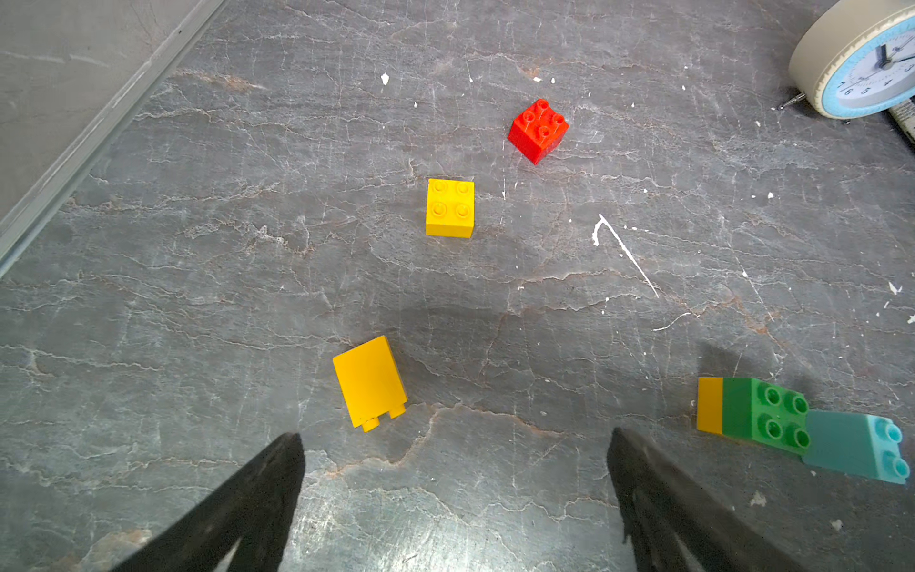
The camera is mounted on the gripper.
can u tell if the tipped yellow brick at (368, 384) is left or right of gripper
left

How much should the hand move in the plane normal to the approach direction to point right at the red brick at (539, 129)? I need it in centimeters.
right 6.1 centimeters, up 7.0 centimeters

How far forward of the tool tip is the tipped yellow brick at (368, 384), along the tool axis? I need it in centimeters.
7.3 centimeters

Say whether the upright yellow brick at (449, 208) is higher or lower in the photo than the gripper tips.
higher

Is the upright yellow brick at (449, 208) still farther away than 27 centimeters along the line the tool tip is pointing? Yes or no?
no

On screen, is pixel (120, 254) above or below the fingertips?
above

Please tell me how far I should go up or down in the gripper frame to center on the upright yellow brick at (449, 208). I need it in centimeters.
up 2.8 centimeters

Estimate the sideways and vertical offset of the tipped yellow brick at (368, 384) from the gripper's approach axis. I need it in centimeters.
left 5.0 centimeters, down 4.6 centimeters

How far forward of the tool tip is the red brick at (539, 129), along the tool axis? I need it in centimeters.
19.2 centimeters

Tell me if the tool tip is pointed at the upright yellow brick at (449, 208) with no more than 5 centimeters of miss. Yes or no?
yes

